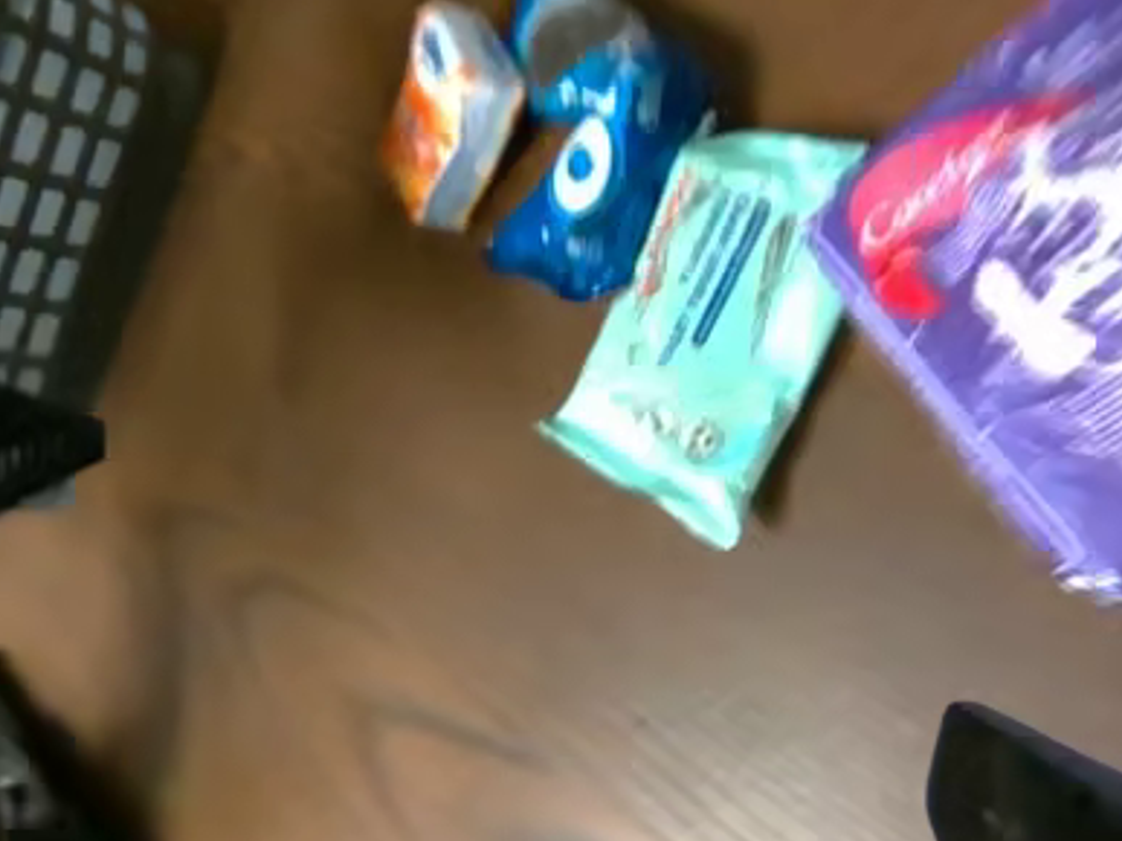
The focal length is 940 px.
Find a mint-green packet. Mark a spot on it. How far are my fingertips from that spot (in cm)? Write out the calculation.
Where the fingertips would meet: pixel (436, 811), depth: about 9.5 cm
Mint-green packet: pixel (674, 416), depth: about 30.0 cm
Ahead = object depth - fingertip depth = 30.0 - 9.5 = 20.5 cm
Right of the fingertips: about 7.5 cm
Down from the fingertips: about -5.1 cm
Straight-line distance = sqrt(ahead^2 + right^2 + down^2) = sqrt(20.5^2 + 7.5^2 + (-5.1)^2) = 22.4 cm
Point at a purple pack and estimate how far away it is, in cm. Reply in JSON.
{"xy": [1094, 239], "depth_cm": 19.8}
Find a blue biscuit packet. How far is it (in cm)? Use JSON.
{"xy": [616, 82], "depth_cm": 30.1}
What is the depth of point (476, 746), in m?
0.375
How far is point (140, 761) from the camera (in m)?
0.541
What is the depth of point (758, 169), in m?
0.291
